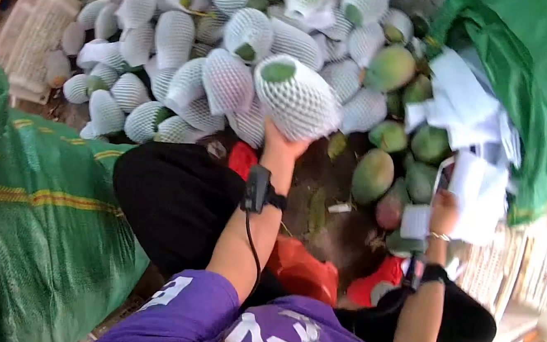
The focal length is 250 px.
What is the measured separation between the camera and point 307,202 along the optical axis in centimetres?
74.6

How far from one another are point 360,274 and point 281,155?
52.5 cm

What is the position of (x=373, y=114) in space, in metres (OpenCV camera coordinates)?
(0.296, -0.160, 0.693)

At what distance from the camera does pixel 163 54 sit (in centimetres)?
64.1

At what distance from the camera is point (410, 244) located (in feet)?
2.075

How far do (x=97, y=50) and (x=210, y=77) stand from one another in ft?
1.762

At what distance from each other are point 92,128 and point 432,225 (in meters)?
1.013

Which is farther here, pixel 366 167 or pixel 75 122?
pixel 75 122

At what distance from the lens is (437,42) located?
512 millimetres

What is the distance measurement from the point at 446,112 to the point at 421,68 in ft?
0.562

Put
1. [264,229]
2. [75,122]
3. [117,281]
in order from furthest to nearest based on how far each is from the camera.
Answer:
[75,122] > [117,281] > [264,229]

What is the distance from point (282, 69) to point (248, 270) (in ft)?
0.994

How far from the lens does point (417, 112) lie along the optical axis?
0.583 metres

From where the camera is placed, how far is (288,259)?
623 mm

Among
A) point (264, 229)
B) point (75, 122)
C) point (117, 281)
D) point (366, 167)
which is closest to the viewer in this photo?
point (264, 229)

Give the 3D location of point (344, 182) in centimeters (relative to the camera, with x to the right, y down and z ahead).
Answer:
(21.5, 3.6, 74.6)

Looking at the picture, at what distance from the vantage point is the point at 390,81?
616mm

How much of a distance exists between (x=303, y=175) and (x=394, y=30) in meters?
0.520

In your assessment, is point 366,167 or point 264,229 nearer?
point 264,229

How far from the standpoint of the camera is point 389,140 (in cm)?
67.5

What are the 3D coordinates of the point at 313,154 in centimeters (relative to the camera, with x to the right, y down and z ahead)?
(12.1, -4.7, 75.4)

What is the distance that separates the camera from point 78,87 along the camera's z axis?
72.4cm

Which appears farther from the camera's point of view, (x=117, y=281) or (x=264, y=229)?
(x=117, y=281)
